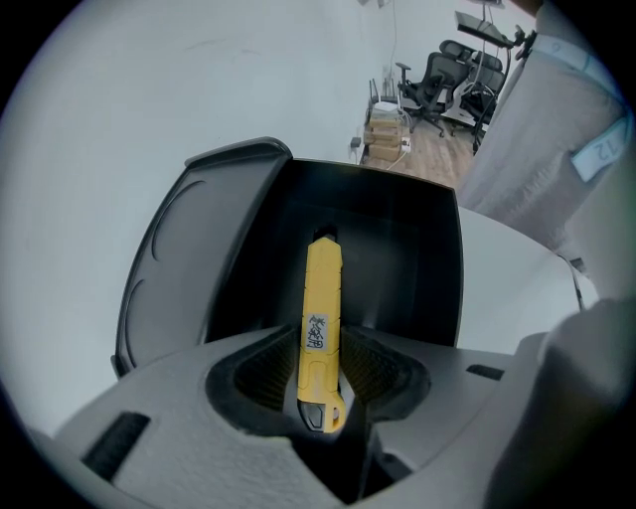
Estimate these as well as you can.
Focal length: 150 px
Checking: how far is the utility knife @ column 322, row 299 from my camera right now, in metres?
The utility knife @ column 322, row 299 lies at roughly 0.097 m from the camera.
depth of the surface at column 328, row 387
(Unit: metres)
The distance from the camera to the surface at column 328, row 387 is 0.081 m.
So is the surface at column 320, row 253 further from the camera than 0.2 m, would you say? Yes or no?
no
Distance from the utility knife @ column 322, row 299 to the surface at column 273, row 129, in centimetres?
The surface at column 273, row 129 and the utility knife @ column 322, row 299 are 30.3 cm apart.
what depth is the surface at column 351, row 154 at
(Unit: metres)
The distance between the lens and the surface at column 351, row 154 is 0.733 m.
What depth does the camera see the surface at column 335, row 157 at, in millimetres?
The depth of the surface at column 335, row 157 is 540 mm.
